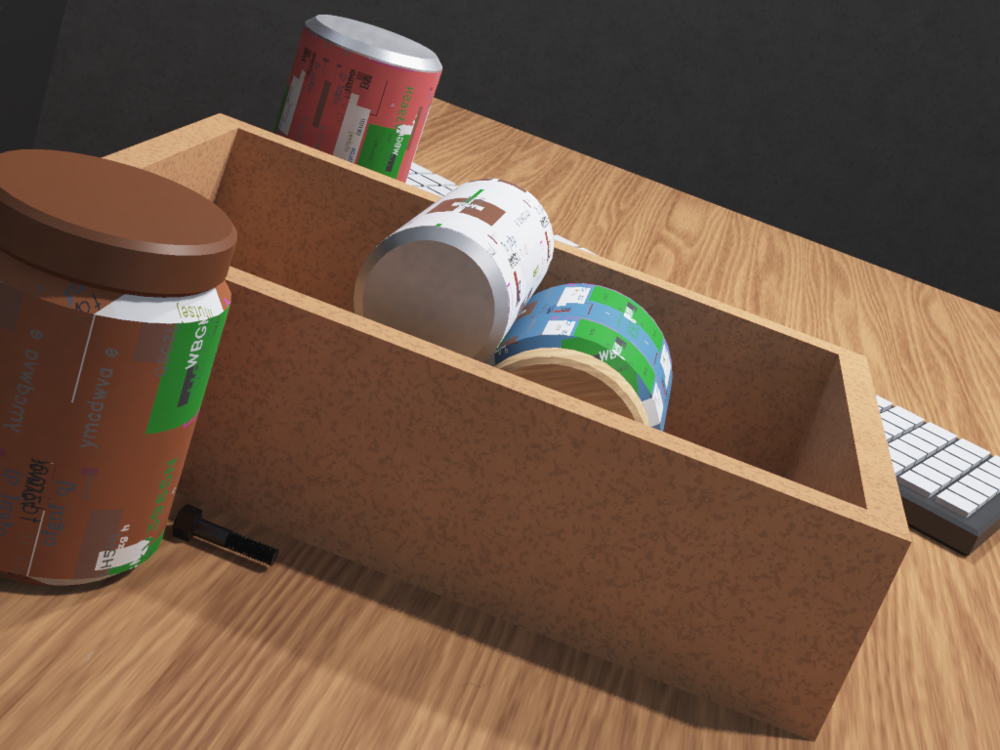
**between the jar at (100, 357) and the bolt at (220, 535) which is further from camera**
the bolt

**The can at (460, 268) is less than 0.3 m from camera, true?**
no

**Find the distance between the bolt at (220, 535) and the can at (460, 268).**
approximately 0.116 m

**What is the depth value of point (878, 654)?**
approximately 0.554 m

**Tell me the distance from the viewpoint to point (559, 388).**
approximately 0.512 m

